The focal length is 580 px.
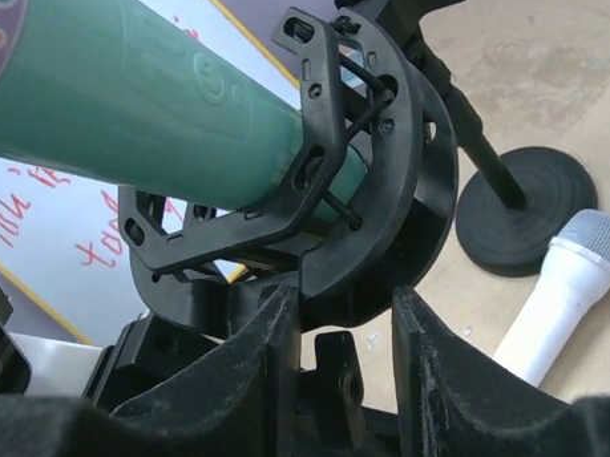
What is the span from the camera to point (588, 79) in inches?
18.08

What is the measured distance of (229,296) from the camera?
0.182 metres

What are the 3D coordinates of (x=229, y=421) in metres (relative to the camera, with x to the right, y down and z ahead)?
(-0.008, 0.022, 0.066)

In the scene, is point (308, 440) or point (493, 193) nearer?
point (308, 440)

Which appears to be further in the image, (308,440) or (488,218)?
(488,218)

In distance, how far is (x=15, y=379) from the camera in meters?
0.184

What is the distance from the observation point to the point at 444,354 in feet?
0.312

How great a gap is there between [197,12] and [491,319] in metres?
0.380

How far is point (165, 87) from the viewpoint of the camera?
12.2 cm

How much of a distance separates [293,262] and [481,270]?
12.12 inches

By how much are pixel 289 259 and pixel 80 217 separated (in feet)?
1.564

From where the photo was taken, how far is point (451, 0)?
0.977ft

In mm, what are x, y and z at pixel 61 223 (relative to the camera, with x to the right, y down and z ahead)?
(-239, -4, 592)

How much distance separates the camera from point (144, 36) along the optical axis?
0.120 m

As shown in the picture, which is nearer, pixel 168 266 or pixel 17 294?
pixel 168 266

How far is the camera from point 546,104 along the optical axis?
47.3 centimetres

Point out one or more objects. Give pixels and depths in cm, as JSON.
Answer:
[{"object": "white microphone", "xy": [564, 295], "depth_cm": 35.0}]

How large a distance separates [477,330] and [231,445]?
38.6cm
